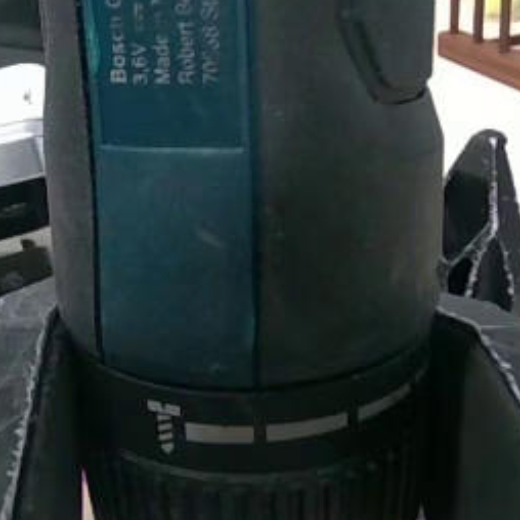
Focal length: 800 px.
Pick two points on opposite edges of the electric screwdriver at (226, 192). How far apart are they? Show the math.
True span: about 3.5 cm
Endpoints: (50, 193), (441, 191)
Apparent span = sqrt((441 - 50)^2 + (193 - 191)^2) = 391 px
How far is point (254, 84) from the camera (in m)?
0.062
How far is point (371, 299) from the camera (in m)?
0.068
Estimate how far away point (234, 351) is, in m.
0.068
